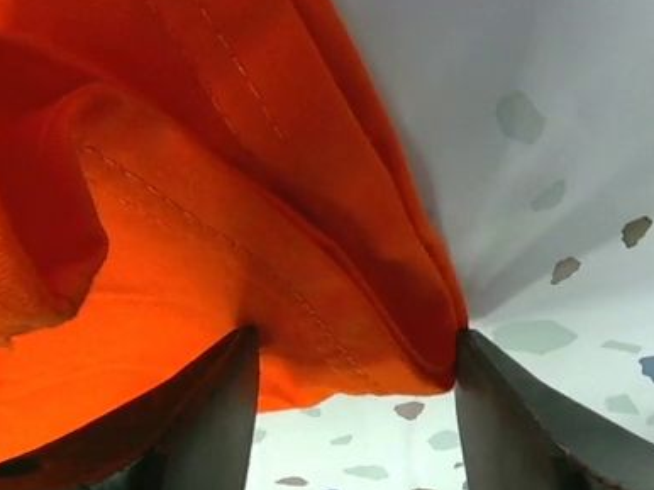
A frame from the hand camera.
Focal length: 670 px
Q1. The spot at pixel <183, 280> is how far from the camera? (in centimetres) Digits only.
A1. 13

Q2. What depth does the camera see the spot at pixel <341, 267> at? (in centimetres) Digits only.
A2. 12

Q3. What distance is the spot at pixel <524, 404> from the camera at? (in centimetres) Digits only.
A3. 9

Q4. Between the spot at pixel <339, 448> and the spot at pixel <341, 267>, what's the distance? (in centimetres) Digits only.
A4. 10

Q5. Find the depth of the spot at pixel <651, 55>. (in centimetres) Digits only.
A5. 10

